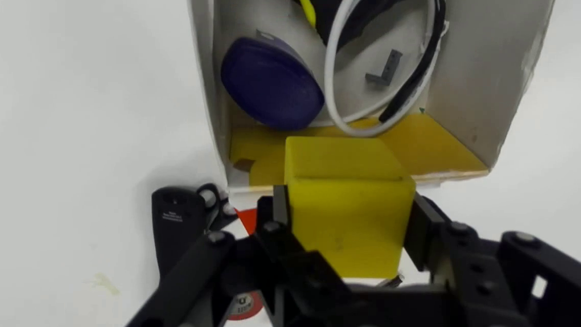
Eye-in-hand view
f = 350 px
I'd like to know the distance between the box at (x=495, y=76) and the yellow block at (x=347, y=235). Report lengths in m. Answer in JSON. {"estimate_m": 0.157}
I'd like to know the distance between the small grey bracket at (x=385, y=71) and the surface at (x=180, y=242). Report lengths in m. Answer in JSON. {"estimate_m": 0.237}
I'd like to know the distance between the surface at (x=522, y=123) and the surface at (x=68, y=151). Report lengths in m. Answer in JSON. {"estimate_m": 0.413}
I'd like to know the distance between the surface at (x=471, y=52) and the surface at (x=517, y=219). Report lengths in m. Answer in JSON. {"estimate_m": 0.235}
